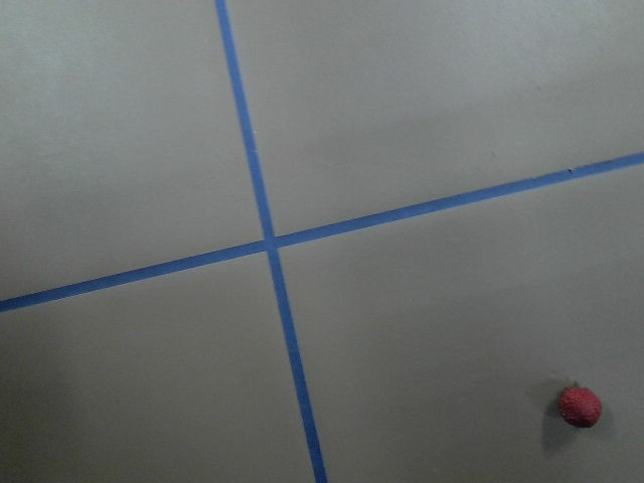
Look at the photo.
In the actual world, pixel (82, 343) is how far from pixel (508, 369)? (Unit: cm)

My estimate is 36.4 cm.

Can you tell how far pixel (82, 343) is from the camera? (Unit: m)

It's 0.404 m away.

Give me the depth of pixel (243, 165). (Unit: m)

Approximately 0.414 m.

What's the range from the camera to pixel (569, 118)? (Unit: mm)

Maybe 408 mm.

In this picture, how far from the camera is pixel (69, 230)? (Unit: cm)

I'd say 41.4 cm.

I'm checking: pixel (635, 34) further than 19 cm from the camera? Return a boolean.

True

